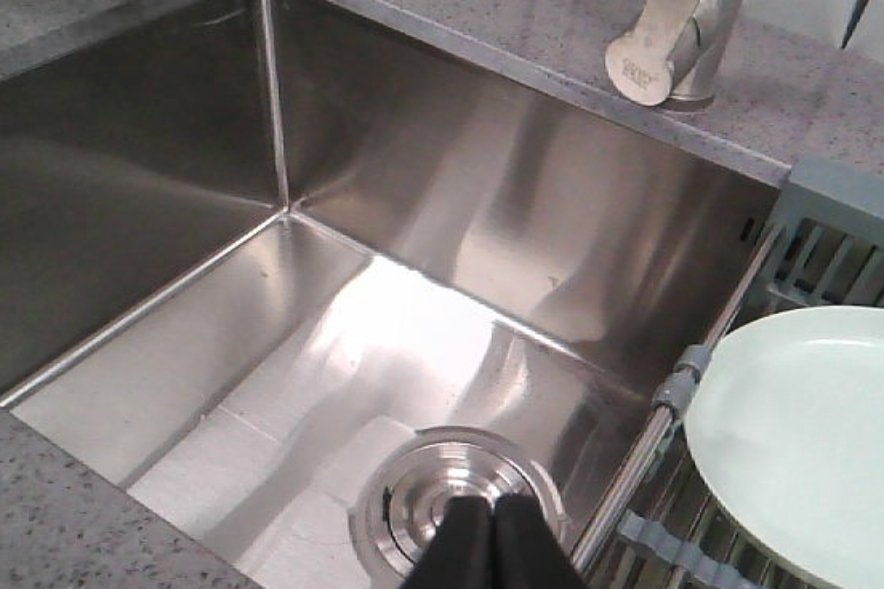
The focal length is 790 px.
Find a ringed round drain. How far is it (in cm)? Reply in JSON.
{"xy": [449, 461], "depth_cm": 53.0}
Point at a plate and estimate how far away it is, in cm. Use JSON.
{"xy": [846, 428], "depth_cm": 38.5}
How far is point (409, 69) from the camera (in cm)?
52.8
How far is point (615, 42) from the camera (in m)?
0.419
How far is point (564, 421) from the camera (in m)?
0.561
